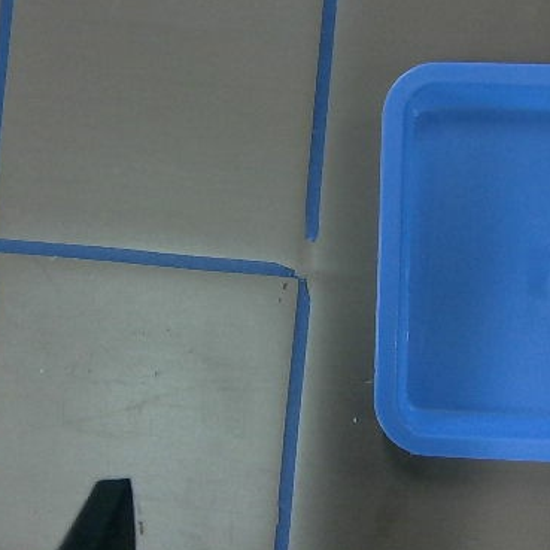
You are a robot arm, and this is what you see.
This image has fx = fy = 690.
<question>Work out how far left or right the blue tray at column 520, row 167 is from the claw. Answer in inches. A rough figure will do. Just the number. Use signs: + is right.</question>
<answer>6</answer>
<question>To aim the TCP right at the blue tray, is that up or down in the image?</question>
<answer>up</answer>
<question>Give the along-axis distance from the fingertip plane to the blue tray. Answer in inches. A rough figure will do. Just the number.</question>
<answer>14</answer>
